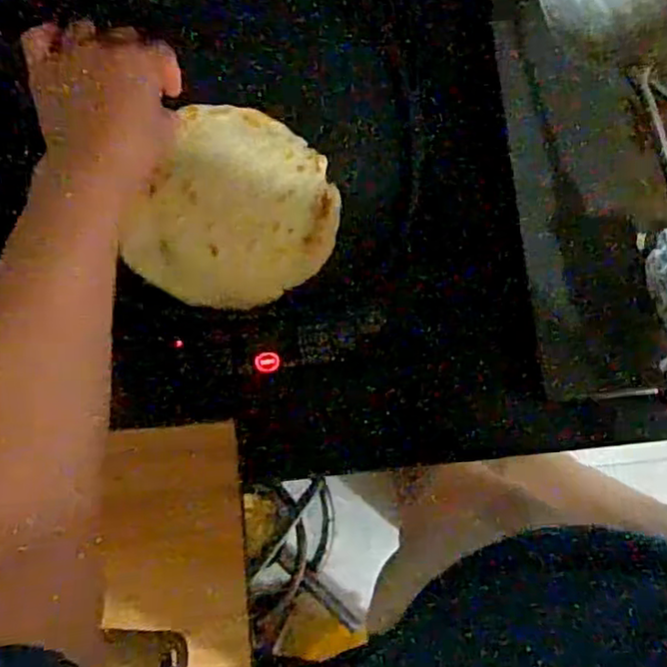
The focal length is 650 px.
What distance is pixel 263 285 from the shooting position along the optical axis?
568 mm

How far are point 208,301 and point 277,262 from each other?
68mm

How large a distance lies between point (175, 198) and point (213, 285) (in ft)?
0.25

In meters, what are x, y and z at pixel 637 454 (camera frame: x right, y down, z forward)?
(0.683, 0.275, 1.384)

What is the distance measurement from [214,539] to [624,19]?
50.7cm

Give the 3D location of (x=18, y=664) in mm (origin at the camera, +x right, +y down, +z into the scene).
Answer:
(-134, 143, 310)

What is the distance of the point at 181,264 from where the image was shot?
0.57 metres

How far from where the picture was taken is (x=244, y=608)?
0.58 metres

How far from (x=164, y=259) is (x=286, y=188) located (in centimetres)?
11.7

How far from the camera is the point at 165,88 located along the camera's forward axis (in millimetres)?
533

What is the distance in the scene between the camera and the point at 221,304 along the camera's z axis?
575mm

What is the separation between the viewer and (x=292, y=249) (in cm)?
56.0

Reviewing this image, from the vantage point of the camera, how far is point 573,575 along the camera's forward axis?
1.491 ft

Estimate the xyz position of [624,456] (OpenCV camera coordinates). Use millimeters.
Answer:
(663, 283, 1407)

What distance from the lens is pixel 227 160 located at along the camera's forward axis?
1.823 feet

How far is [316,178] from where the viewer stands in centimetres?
54.9

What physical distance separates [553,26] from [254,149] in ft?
0.86

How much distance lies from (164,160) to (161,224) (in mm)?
52
